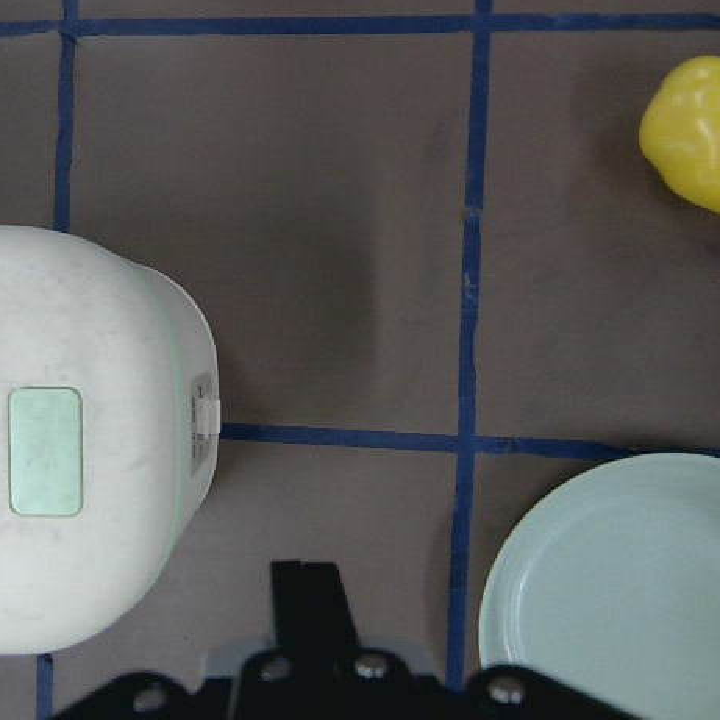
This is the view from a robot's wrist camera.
Q1. Which sits closer to the camera, the pepper or the pale green rectangular button, in this frame?
A1. The pale green rectangular button.

Q2. Compute the real length of the pale green rectangular button. No need to be exact. Write numbers in words.
A2. Four centimetres.

